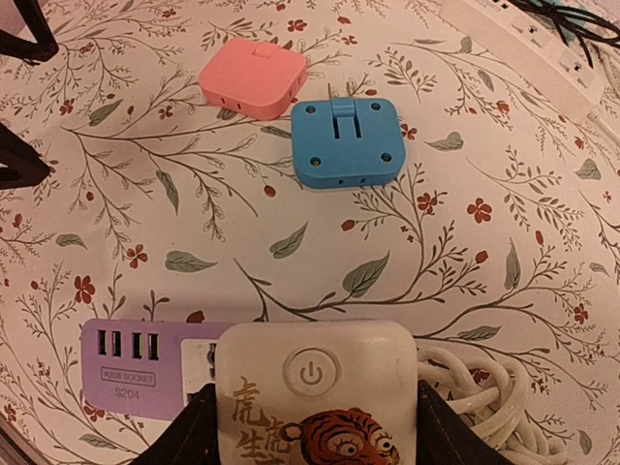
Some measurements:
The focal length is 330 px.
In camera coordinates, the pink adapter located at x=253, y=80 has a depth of 19.6 cm.
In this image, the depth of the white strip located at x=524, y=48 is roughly 19.8 cm.
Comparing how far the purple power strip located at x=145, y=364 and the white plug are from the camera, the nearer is the white plug.
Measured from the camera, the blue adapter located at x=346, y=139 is 18.3 cm away.
